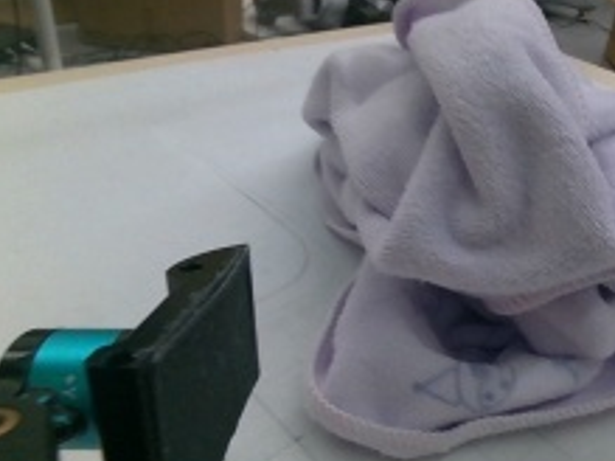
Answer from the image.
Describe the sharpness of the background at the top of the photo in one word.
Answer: Blurry
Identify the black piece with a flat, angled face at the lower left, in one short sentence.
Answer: It appears to be a finger or jaw of the gripper.
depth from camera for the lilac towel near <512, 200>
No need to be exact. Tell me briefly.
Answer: From the viewpoint of this photo, the lilac towel near <512, 200> is 14 cm away.
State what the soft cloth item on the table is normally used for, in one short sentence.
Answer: It is normally used for drying or wiping things.
